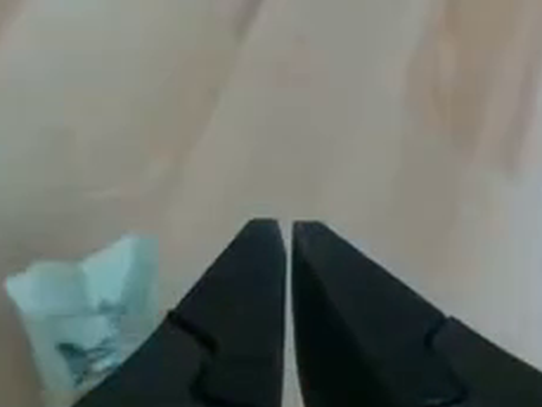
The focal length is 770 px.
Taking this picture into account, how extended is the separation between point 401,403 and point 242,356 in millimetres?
14

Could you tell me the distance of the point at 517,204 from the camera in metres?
0.211

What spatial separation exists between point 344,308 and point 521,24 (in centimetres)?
17.5

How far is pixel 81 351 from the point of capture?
0.448ft

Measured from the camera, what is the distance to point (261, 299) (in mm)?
81

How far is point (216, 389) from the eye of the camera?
6.3cm

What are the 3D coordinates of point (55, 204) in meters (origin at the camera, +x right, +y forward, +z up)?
(-0.041, 0.145, 0.000)

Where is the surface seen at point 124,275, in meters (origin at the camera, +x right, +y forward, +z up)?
(-0.027, 0.142, -0.013)

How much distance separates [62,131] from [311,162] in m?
0.058

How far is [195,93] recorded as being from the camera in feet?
0.546

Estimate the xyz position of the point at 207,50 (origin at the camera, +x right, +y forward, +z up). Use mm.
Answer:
(-14, 170, 34)

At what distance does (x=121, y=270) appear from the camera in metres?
0.142

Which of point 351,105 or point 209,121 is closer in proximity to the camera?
point 209,121

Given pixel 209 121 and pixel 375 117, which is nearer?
pixel 209 121

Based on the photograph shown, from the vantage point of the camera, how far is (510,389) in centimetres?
6.5

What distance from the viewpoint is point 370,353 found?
0.234ft

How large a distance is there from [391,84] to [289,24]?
0.032 metres

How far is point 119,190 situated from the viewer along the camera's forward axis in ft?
0.502

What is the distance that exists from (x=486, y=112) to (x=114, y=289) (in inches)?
4.73

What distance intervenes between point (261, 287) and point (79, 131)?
80 millimetres
